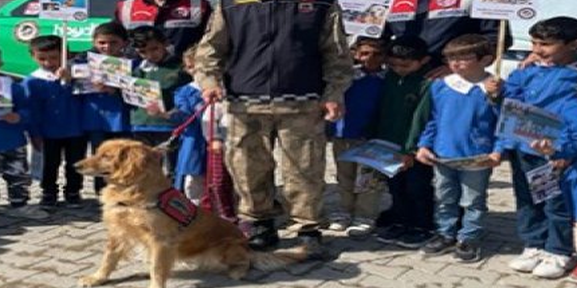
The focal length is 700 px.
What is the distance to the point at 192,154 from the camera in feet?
18.2

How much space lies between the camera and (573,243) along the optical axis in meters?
4.96

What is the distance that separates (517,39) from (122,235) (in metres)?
10.8

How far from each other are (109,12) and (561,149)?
9.60m

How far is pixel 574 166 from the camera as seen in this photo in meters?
4.61

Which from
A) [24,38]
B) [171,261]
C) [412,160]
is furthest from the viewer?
[24,38]

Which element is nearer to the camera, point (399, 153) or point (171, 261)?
point (171, 261)

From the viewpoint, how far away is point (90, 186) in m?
6.87

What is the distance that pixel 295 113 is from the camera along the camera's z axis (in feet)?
15.4

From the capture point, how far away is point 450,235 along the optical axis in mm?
5223

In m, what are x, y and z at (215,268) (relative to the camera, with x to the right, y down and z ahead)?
(-0.49, 0.82, 4.64)

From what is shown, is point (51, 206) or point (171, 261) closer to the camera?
point (171, 261)

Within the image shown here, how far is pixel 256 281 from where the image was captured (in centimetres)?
456

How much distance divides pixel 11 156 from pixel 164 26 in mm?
1696

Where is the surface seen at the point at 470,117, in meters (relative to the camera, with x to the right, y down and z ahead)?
(1.20, -0.18, 4.77)

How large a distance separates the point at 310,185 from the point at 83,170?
1.58 m

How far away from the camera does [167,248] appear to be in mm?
4239

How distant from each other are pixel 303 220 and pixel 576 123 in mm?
1859

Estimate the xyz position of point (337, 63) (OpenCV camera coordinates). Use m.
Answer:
(0.32, -0.54, 4.72)

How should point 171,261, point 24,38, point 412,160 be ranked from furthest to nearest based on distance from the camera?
point 24,38 > point 412,160 > point 171,261

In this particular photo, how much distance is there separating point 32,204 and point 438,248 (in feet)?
11.5

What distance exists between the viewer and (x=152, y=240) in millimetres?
4210

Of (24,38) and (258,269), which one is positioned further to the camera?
(24,38)
